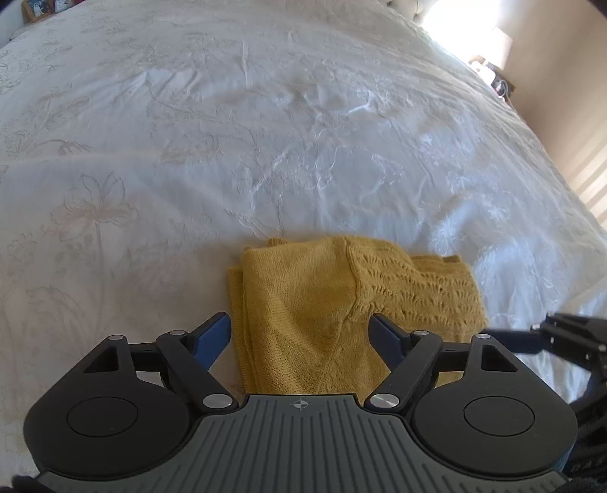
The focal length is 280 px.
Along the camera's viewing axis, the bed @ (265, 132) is 26.0 cm out.
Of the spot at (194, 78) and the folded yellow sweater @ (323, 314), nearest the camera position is the folded yellow sweater @ (323, 314).
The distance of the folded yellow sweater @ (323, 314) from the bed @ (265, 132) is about 18.6 cm.
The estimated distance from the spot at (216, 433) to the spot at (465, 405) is 5.9 cm.
